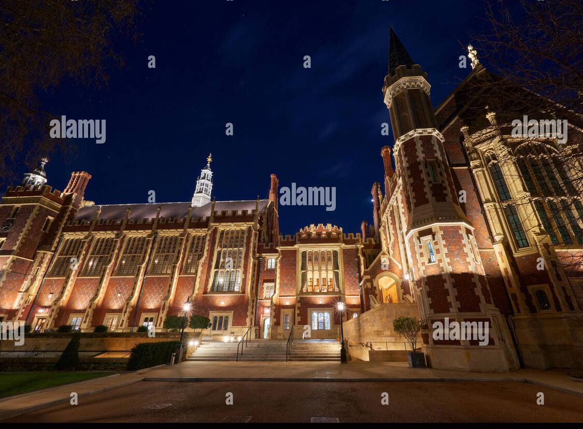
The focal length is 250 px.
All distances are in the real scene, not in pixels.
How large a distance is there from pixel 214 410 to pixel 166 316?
83.9ft

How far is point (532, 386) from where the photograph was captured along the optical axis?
7.59 m

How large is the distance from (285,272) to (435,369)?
710 inches

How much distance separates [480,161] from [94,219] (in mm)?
44571

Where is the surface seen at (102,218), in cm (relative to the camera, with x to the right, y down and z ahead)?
(-2738, 63, 3876)

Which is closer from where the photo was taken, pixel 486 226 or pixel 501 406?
pixel 501 406

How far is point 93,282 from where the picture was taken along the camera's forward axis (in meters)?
30.7

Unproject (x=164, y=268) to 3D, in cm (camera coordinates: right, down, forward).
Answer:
(-1505, 645, 3103)

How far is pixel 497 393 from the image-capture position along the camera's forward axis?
6.54m

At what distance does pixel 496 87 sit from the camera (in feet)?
13.6

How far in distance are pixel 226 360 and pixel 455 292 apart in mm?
13824

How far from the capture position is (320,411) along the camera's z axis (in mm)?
4886

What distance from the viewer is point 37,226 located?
3332 cm

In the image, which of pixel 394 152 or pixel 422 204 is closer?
pixel 422 204

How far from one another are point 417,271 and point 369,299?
31.9 feet

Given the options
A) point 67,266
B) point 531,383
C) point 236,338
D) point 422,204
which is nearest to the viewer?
point 531,383

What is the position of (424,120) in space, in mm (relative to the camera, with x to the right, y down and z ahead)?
(9285, -6494, 16961)

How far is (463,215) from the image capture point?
1376 centimetres

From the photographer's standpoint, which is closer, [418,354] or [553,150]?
[553,150]

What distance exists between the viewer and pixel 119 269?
31515mm

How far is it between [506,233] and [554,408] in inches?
483
